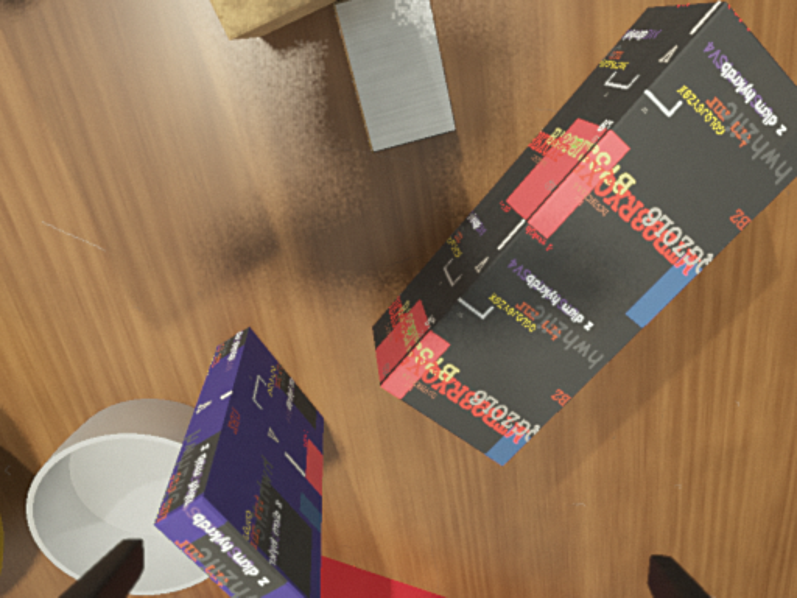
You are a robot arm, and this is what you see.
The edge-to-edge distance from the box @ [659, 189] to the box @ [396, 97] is 2.9 centimetres.
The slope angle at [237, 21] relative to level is 1°.
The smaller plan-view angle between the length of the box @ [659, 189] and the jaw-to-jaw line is 52°.
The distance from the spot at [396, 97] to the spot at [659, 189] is 9.8 centimetres.
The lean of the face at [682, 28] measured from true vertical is 0°.
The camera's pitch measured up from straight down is 24°.
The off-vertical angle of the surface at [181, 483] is 0°.
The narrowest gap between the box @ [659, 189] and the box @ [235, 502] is 4.4 centimetres.
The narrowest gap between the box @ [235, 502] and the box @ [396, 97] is 9.3 centimetres.
